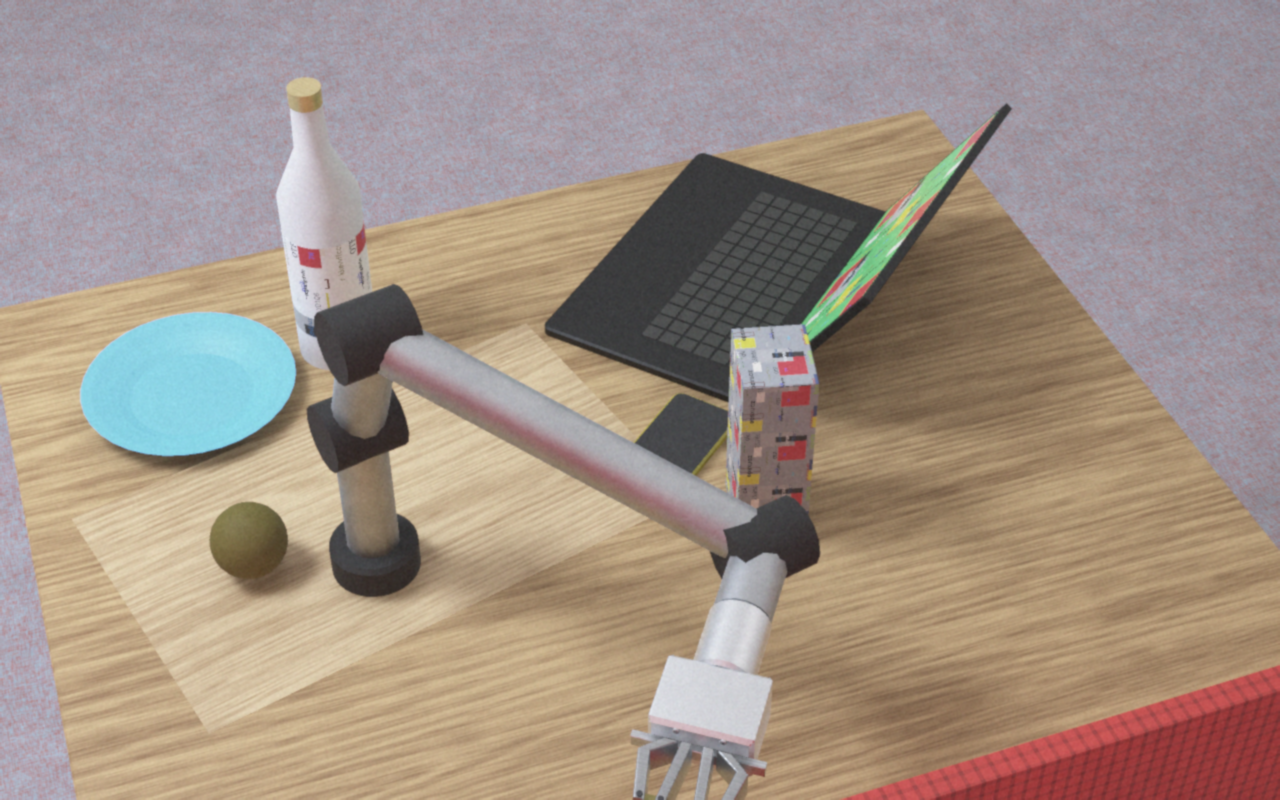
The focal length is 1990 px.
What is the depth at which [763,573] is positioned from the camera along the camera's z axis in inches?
58.02

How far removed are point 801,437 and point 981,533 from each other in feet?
0.688

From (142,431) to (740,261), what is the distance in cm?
61.5

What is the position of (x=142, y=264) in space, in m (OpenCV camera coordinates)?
(-0.853, -0.232, 3.410)

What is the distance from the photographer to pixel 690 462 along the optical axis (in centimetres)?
181.6

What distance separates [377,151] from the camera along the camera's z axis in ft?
11.976

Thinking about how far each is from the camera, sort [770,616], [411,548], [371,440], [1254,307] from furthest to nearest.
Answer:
[1254,307] → [411,548] → [371,440] → [770,616]

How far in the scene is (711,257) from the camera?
79.81 inches

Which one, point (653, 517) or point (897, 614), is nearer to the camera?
point (653, 517)

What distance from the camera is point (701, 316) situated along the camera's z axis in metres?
1.959

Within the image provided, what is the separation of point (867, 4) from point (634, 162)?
714 mm

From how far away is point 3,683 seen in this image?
2740mm

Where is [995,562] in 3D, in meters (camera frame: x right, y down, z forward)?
(0.311, 0.142, 1.737)

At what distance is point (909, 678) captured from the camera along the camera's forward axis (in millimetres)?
1642

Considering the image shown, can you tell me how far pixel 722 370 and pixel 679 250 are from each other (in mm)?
188

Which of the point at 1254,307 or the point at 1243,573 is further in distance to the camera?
the point at 1254,307

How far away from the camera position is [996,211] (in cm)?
210.4
